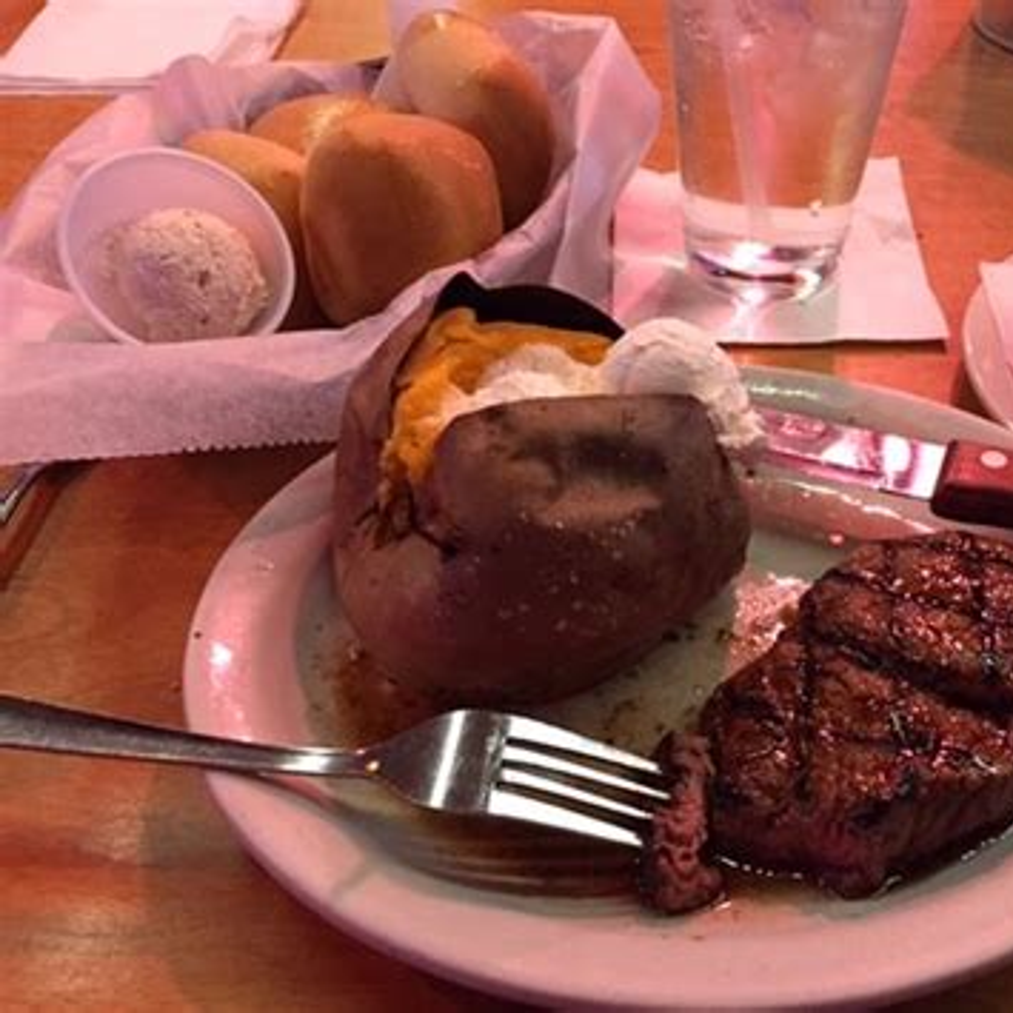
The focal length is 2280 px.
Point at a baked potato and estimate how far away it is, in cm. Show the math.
Position in the image: (526, 526)
Endpoints: (335, 540), (746, 512)
Size in pixels = √((746 − 335)² + (540 − 512)²) = 412 px
Actual size ≈ 10.0 cm
Depth = focal length × actual size / size in pixels = 2280 × 10.0 / 412 = 55.3 cm
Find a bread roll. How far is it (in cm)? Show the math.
Position in the image: (483, 101)
Endpoints: (420, 15), (546, 186)
Size in pixels = √((546 − 420)² + (186 − 15)²) = 212 px
Actual size ≈ 6.6 cm
Depth = focal length × actual size / size in pixels = 2280 × 6.6 / 212 = 71.0 cm
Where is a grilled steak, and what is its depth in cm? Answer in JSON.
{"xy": [908, 709], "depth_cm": 54.5}
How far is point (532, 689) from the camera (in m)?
0.562
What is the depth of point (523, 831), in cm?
53.6
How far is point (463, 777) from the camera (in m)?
0.532
